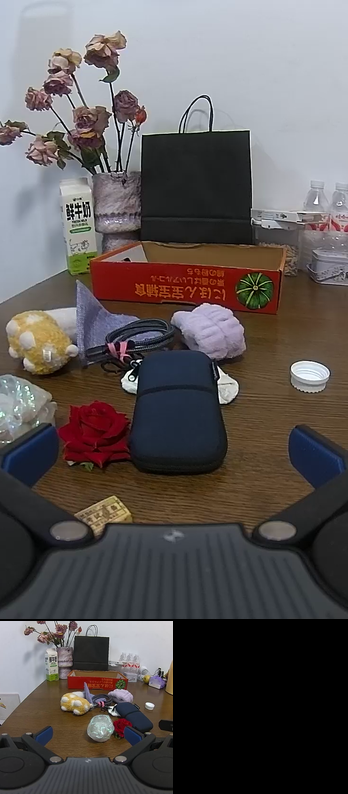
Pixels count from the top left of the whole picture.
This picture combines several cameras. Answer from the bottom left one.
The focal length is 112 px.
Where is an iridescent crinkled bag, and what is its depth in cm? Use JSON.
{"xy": [100, 729], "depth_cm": 23.0}
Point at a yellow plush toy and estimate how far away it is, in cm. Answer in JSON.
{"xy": [75, 704], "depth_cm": 33.4}
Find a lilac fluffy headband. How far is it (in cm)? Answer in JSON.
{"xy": [120, 695], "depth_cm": 41.5}
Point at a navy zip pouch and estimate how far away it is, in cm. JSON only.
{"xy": [134, 718], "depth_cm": 29.8}
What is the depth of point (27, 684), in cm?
91.8
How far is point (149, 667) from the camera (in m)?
0.915
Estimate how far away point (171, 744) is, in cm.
7.5
